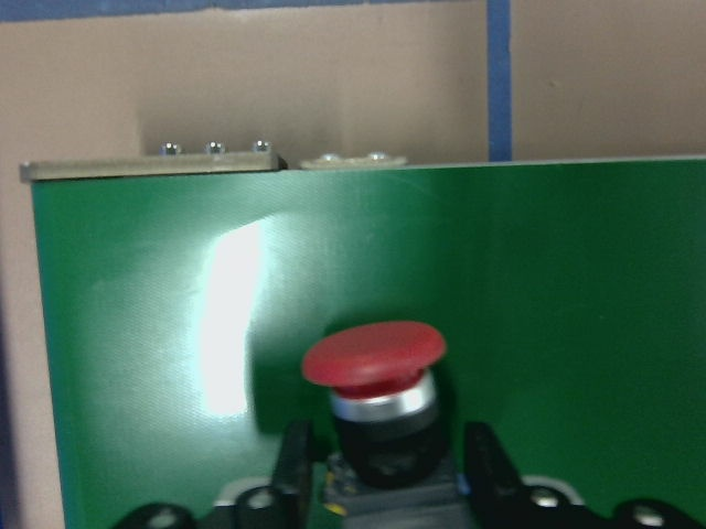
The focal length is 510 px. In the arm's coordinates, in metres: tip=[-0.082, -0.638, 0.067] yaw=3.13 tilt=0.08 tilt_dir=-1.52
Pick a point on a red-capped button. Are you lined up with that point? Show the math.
Red-capped button: pixel (371, 355)
Spot straight below the gripper: (395, 449)
Gap right in the image ≈ -0.007 m
Gap up in the image ≈ 0.035 m
Image right, in the arm's axes = (cos(yaw), sin(yaw)) = (cos(3.13), sin(3.13)) = (-1.000, 0.012)
Image up, in the arm's axes = (-sin(yaw), cos(yaw)) = (-0.012, -1.000)
Move = gap right × image right + gap up × image up = -0.007 × (-1.000, 0.012) + 0.035 × (-0.012, -1.000) = (0.007, -0.035) m
Goal = tip + move = (-0.082, -0.638) + (0.007, -0.035) = (-0.075, -0.673) m
Length of the move = √(0.007² + (-0.035)²) = 0.036 m
Lined up (within 0.02 m)? 0.036 ≥ 0.02, so no
